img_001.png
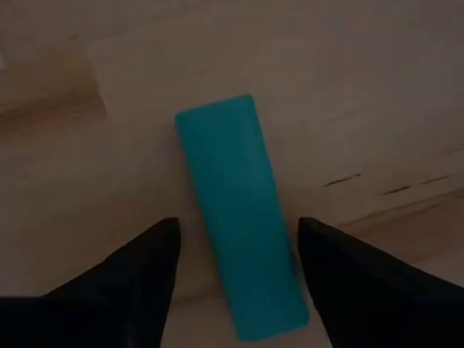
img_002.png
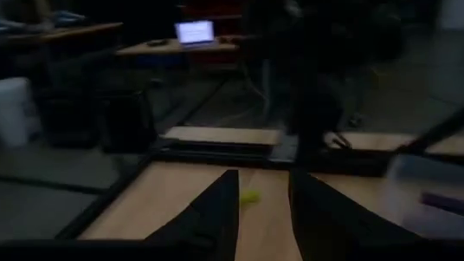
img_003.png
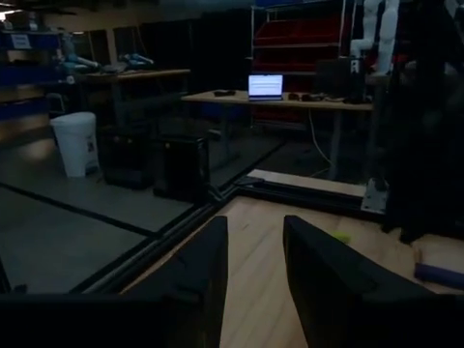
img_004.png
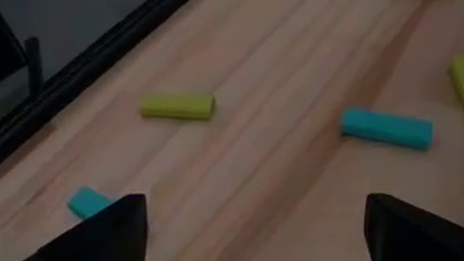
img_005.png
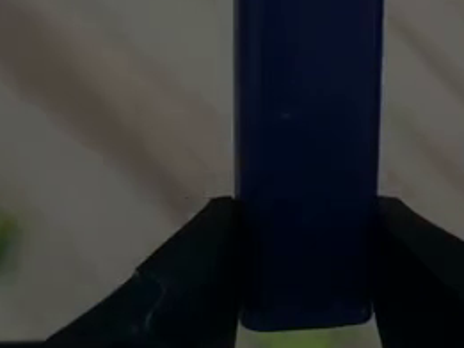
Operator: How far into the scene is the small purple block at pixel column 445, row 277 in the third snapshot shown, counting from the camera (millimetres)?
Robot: 460
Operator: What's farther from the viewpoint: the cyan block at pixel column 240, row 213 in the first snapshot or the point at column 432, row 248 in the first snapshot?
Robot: point at column 432, row 248 in the first snapshot
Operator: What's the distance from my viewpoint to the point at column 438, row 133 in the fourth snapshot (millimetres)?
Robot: 424
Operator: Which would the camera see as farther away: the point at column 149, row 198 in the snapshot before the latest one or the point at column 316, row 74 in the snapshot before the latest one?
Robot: point at column 316, row 74 in the snapshot before the latest one
